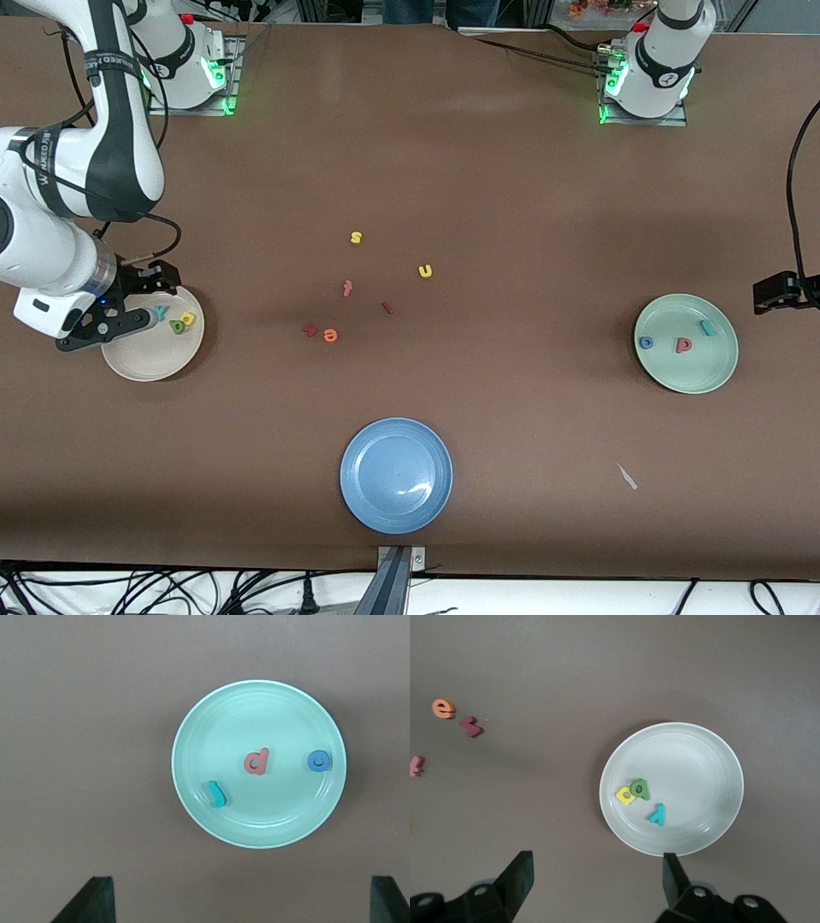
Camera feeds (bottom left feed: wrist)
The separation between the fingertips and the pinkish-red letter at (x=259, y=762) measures 34.2cm.
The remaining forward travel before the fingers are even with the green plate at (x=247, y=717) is 34.1cm.
